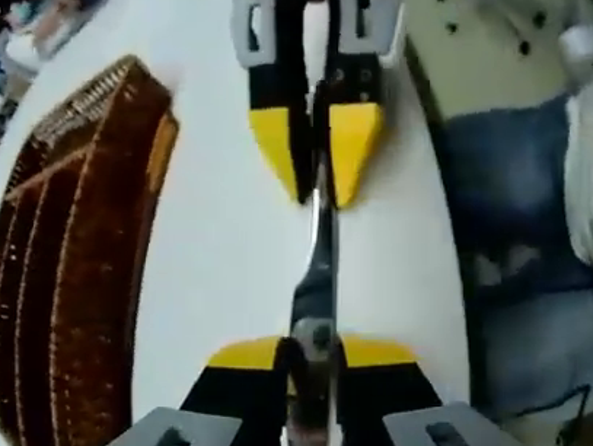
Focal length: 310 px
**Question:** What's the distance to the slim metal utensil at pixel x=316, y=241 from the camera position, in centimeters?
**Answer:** 14.8

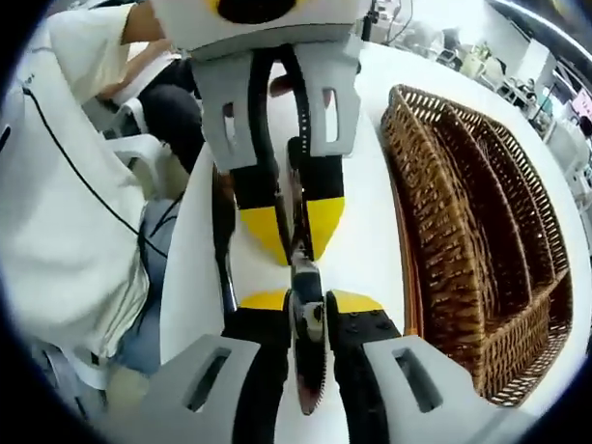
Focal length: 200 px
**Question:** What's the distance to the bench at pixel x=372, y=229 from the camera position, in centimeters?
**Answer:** 14.8

